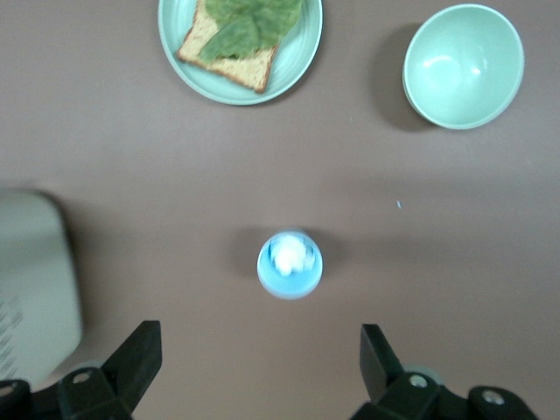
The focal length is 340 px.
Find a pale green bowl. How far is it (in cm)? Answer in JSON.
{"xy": [464, 60], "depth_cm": 42.3}
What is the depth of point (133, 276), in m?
0.497
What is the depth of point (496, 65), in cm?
40.6
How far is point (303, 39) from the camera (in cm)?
42.3
